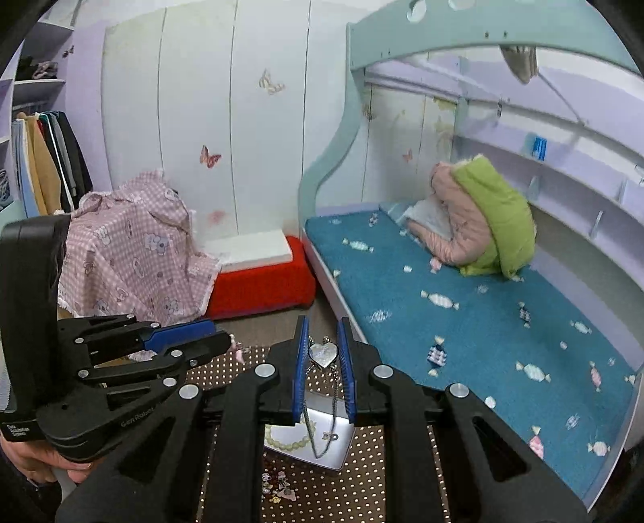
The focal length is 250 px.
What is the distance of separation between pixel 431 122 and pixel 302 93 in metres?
0.887

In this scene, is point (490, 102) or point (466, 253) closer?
point (466, 253)

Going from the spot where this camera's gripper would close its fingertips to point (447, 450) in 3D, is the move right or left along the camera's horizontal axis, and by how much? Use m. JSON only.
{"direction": "right", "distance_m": 0.035}

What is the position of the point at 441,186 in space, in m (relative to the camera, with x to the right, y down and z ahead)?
(0.619, -0.390, 1.132)

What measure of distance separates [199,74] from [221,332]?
134.8 cm

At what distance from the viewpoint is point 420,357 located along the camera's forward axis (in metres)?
0.705

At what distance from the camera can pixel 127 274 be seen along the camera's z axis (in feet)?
2.199

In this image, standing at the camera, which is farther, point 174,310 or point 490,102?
point 490,102

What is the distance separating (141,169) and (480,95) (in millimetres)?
2148

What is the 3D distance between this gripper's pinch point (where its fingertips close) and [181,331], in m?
0.106

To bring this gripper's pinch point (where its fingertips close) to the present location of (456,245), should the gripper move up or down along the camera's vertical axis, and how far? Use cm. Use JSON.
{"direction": "up", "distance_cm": 11.7}

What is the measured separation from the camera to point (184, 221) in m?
1.011

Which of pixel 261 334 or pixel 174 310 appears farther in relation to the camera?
pixel 261 334

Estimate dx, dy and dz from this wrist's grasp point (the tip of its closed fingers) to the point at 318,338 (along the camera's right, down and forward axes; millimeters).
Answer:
(-15, 368, 1151)

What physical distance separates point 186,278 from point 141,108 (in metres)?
0.952

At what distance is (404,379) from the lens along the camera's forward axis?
0.071m

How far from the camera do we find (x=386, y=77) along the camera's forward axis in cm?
111.8

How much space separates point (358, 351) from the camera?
3.54 inches

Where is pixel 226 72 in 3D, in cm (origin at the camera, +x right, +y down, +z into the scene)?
(-48.3, -96.5, 91.8)

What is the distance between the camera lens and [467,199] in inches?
39.27

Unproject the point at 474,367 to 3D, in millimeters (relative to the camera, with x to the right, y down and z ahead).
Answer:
(500, 342, 646)

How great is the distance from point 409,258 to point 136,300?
3.872ft

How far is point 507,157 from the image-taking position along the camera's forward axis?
109.1 cm

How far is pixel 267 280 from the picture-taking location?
124.8 cm

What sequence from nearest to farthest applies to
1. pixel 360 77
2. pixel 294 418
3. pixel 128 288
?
pixel 294 418, pixel 128 288, pixel 360 77

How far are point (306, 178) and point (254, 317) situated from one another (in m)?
0.856

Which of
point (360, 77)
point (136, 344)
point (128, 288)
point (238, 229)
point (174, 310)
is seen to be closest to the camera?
point (136, 344)
